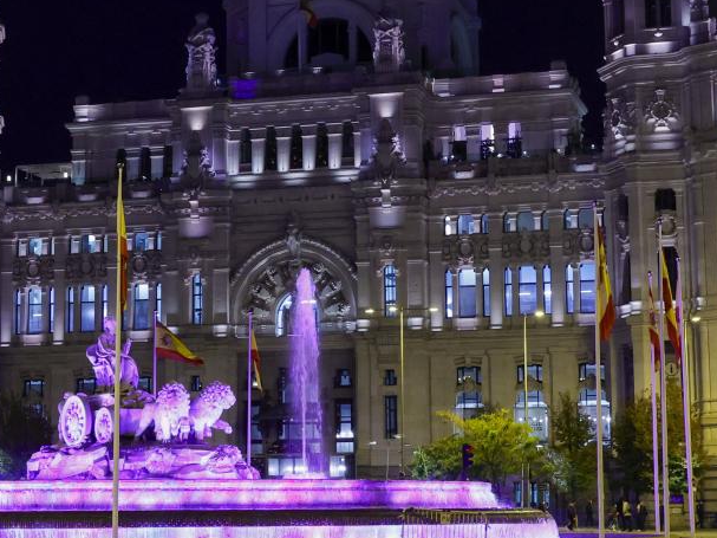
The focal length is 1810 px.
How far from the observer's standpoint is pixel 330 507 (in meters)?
53.9

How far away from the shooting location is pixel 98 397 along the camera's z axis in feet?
195

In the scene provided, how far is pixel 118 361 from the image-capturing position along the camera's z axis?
51899 mm

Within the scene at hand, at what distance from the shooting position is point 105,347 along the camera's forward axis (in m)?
59.7

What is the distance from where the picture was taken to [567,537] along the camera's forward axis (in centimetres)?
5861

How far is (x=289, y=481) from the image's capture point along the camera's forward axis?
184 ft

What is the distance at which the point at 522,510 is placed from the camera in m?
54.9

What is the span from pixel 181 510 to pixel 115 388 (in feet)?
16.4

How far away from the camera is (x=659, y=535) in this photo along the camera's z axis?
58.7 m

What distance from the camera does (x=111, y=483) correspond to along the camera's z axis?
53442 mm

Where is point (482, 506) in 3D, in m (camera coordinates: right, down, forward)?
(3.78, 7.24, 55.94)

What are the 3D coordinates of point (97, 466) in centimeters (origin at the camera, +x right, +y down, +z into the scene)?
(-824, 621, 5749)

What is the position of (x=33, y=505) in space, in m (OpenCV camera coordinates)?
(-9.91, 7.19, 55.61)
